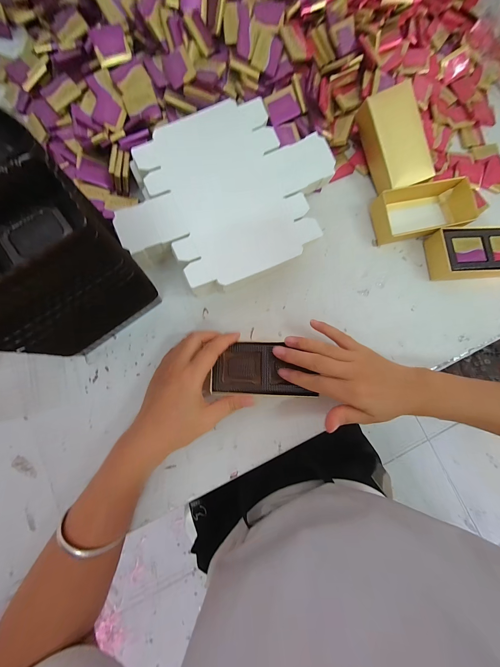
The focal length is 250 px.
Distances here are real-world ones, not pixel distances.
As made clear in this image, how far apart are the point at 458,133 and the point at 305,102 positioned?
236mm

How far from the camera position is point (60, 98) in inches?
11.41

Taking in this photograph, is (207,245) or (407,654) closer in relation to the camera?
(407,654)

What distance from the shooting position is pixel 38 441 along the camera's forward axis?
262 millimetres

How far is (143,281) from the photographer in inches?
9.79

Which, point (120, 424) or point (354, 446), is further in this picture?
point (354, 446)

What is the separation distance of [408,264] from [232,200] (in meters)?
0.240

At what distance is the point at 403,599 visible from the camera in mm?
180

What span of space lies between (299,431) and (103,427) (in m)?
0.218

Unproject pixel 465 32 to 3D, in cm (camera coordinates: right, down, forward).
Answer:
(31.5, -43.9, 35.8)

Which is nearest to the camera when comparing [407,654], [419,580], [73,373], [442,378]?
[407,654]

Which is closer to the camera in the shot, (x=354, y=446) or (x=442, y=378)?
(x=442, y=378)

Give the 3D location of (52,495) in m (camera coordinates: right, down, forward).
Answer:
(-0.204, 0.168, 0.254)

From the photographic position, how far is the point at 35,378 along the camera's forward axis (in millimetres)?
271

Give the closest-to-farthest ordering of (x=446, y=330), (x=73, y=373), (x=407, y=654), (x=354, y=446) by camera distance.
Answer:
1. (x=407, y=654)
2. (x=73, y=373)
3. (x=446, y=330)
4. (x=354, y=446)

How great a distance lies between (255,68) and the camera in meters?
0.304

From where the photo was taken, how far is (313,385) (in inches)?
9.65

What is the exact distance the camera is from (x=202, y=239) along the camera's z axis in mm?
269

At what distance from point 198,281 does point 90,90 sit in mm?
281

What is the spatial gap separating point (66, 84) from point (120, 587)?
4.346 feet

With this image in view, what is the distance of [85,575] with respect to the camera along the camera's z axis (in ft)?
0.717

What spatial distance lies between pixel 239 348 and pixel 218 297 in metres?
0.074

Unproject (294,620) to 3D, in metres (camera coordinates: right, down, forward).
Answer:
(0.034, 0.218, 0.186)
